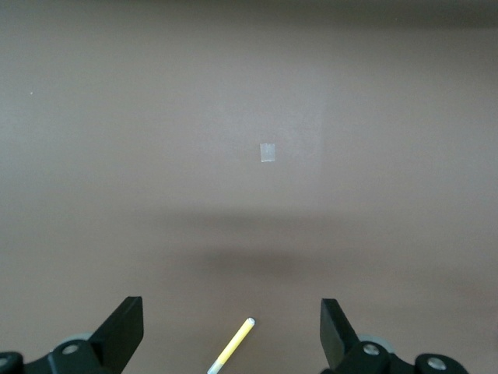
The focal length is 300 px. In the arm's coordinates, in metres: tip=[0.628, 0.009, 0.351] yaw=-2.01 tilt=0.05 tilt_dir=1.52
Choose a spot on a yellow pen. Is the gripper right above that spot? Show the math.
Yellow pen: at (233, 344)
Going straight down, the gripper lands at: (254, 204)
Gap right in the image ≈ -0.042 m
Gap up in the image ≈ -0.247 m
Image right, in the arm's axes = (cos(yaw), sin(yaw)) = (cos(-2.01), sin(-2.01)) = (-0.425, -0.905)
Image up, in the arm's axes = (-sin(yaw), cos(yaw)) = (0.905, -0.425)
Move = gap right × image right + gap up × image up = -0.042 × (-0.425, -0.905) + (-0.247) × (0.905, -0.425) = (-0.206, 0.143) m
Goal = tip + move = (0.628, 0.009) + (-0.206, 0.143) = (0.422, 0.152) m
Distance to move = √((-0.206)² + 0.143²) = 0.251 m
Lined up (within 0.02 m)? 0.251 ≥ 0.02, so no
